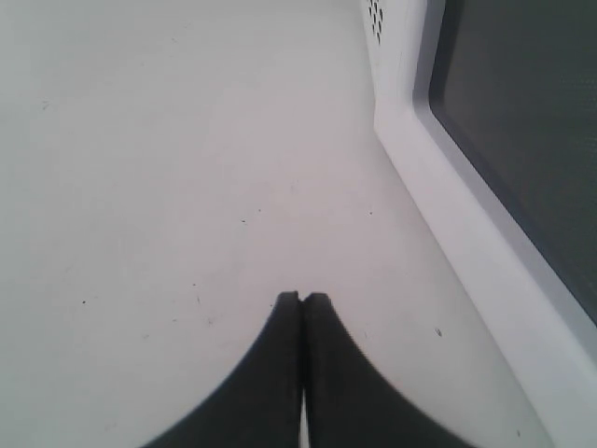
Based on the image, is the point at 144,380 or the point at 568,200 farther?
the point at 144,380

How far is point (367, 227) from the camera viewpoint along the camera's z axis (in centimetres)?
32.1

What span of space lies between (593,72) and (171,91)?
39.0 centimetres

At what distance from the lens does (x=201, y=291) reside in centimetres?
28.2

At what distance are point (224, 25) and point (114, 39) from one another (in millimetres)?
136

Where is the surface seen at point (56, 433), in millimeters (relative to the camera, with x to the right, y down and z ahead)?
(-115, 110, 222)

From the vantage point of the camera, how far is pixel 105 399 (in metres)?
0.23

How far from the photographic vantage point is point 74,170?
1.232 ft

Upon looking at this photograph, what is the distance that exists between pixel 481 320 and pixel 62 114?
40.4cm

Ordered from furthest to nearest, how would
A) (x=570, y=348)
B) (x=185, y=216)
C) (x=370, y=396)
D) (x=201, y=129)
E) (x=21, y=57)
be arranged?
(x=21, y=57) → (x=201, y=129) → (x=185, y=216) → (x=570, y=348) → (x=370, y=396)

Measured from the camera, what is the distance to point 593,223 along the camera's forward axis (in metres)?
0.18

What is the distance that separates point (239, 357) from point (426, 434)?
201 millimetres

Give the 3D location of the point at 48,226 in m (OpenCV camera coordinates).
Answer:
(-0.176, 0.016, 0.328)

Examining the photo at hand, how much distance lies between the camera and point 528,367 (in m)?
0.23

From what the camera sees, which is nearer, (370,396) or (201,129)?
(370,396)

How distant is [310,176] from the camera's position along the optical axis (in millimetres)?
364

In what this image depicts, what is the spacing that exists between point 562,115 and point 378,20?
0.24 m

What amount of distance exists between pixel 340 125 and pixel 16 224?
0.882 ft

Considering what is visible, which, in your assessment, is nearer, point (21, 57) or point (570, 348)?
point (570, 348)

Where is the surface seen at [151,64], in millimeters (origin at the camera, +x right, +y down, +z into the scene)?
(-162, -155, 516)

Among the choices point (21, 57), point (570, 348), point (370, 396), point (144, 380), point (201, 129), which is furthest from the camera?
point (21, 57)

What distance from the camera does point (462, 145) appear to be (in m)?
0.28

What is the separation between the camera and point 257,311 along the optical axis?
271 mm
